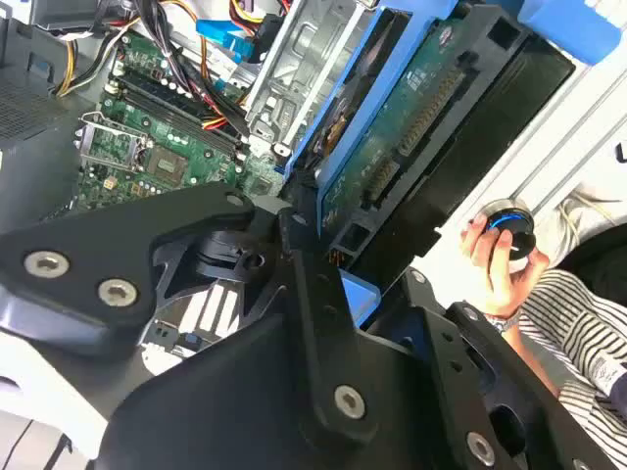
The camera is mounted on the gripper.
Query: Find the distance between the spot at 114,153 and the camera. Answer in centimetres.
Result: 45.3 centimetres
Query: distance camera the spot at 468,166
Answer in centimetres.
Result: 10.0 centimetres
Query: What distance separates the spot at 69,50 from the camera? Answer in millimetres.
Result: 373 millimetres
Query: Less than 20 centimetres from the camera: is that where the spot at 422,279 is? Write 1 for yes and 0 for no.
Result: 1
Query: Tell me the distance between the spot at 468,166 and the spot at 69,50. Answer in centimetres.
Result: 42.0 centimetres
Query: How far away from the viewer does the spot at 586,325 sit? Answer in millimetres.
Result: 696 millimetres
